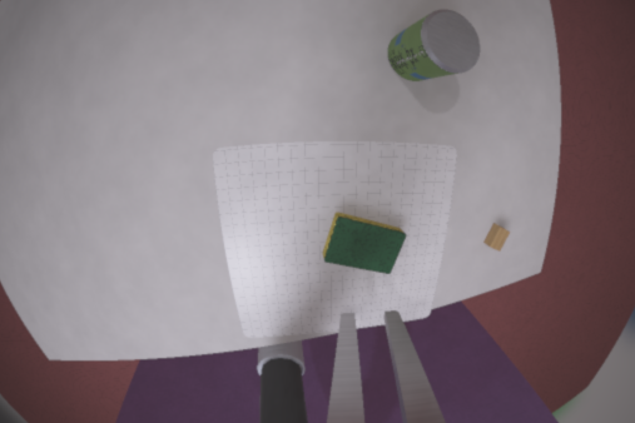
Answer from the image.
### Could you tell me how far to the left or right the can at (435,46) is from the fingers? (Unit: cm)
My estimate is 8.4 cm right.

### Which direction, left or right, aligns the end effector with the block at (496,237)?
Right for the block at (496,237).

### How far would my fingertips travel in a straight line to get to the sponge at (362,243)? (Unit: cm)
The sponge at (362,243) is 26.1 cm away.

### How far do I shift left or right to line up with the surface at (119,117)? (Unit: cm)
Something like 31.1 cm left.

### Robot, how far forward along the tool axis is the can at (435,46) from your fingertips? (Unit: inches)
Approximately 7.4 in.

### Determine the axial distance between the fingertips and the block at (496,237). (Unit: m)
0.284 m from the fingertips.

